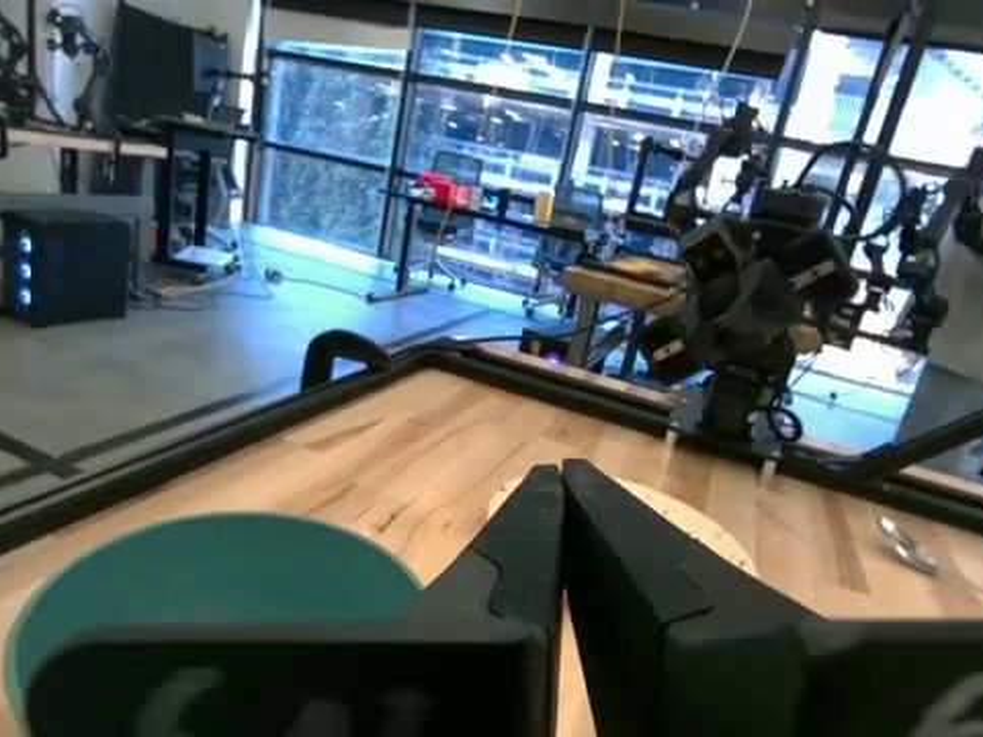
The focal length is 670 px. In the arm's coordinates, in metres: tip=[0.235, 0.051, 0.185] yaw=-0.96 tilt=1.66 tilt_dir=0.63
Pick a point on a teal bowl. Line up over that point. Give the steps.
Teal bowl: pixel (218, 570)
Going straight down, the gripper lands: below the picture
Gap right in the picture ≈ -0.111 m
Gap up in the picture ≈ 0.173 m
Picture right, in the arm's axes = (cos(yaw), sin(yaw)) = (cos(-0.96), sin(-0.96)) = (0.574, -0.819)
Picture up, in the arm's axes = (-sin(yaw), cos(yaw)) = (0.819, 0.574)
Move = gap right × picture right + gap up × picture up = -0.111 × (0.574, -0.819) + 0.173 × (0.819, 0.574) = (0.078, 0.190) m
Goal = tip + move = (0.235, 0.051) + (0.078, 0.190) = (0.313, 0.241) m
Distance to move = √(0.078² + 0.190²) = 0.205 m
Lined up to begin with (within 0.02 m)? 0.205 ≥ 0.02, so no
